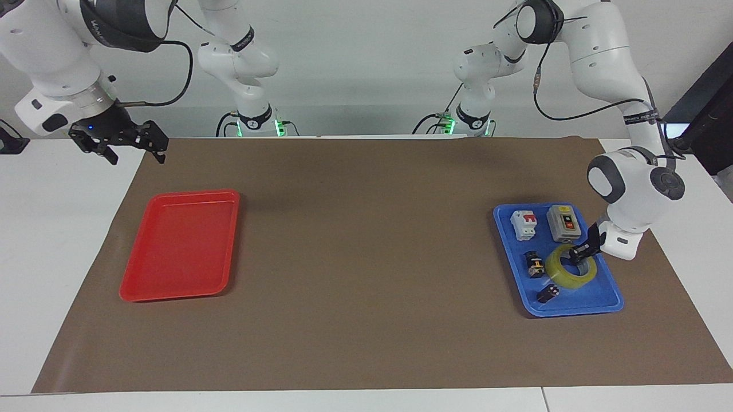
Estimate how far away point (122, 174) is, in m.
1.129
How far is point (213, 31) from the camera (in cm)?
100.1
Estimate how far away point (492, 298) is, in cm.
91.1
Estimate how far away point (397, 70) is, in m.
1.736
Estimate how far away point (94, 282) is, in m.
0.909
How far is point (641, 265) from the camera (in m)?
0.978
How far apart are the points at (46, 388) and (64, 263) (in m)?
0.319
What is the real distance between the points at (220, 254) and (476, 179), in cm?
80.7
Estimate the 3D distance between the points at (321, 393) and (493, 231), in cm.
63.2
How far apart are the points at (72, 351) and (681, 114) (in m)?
3.153
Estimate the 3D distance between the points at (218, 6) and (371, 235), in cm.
74.1
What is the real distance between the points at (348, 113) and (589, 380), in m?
1.583
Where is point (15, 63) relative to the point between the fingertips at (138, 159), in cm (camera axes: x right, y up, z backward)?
0.4, 9.3, 25.4
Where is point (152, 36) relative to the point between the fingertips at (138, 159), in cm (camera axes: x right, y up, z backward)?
14.6, 15.8, 19.2
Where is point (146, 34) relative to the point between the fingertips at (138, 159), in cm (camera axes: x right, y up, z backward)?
14.2, 15.7, 20.0
